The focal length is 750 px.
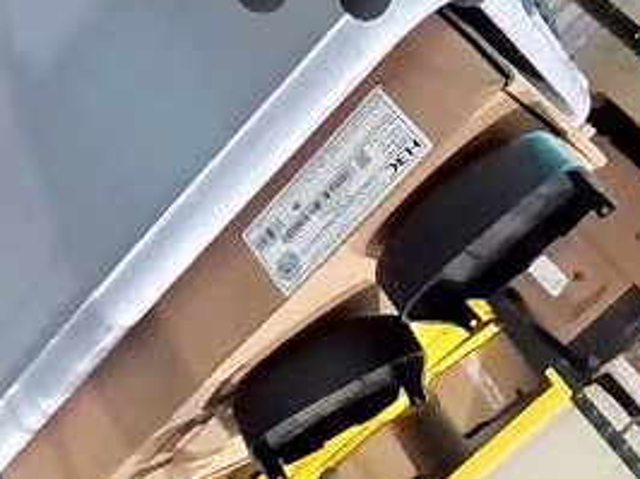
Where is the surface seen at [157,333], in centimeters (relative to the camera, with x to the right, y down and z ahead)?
(-9.9, 5.6, 47.1)

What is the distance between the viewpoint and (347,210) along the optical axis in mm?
417

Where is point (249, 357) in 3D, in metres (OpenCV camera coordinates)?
(-0.042, 0.070, 0.468)

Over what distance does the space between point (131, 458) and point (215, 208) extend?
0.568ft

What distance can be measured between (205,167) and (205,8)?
10.8cm

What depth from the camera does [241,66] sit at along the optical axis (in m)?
0.45

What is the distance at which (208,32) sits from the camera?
470 mm

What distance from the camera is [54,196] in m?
0.52

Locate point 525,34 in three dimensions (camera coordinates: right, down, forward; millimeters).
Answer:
(111, -111, 393)

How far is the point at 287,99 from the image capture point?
0.41m

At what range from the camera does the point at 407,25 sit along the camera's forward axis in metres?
0.39

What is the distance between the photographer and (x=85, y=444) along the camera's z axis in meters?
0.49

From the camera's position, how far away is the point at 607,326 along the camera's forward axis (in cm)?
211.6

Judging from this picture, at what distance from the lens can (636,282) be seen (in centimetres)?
207.7

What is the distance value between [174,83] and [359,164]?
0.14 metres

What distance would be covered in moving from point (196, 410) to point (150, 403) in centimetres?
2.9

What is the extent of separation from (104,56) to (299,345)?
0.24 m

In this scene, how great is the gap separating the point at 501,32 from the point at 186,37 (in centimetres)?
20.7
